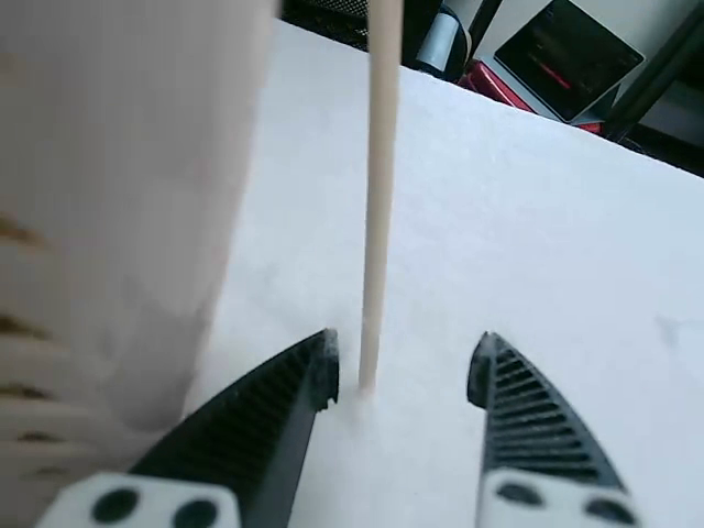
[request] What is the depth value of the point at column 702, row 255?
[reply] That's 26.3 centimeters.
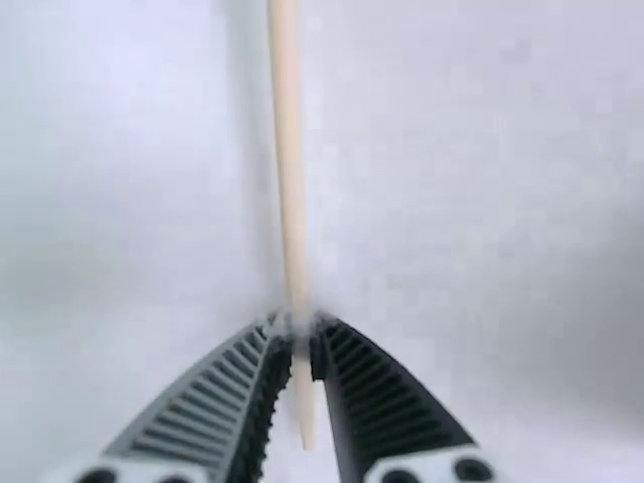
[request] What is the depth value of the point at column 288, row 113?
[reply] That's 10.3 centimeters.
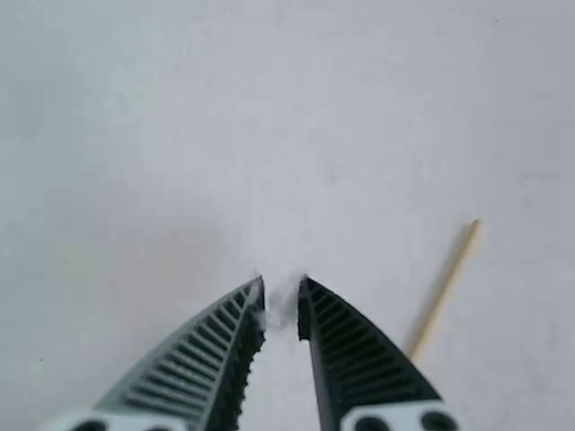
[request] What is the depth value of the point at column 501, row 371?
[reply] That's 17.2 centimeters.
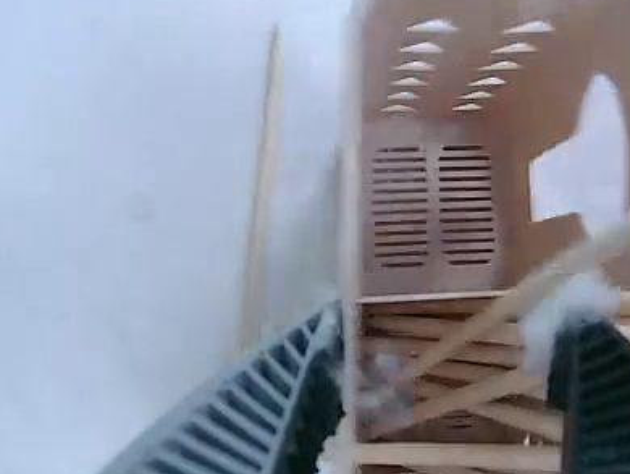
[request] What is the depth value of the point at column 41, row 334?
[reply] That's 31.1 centimeters.
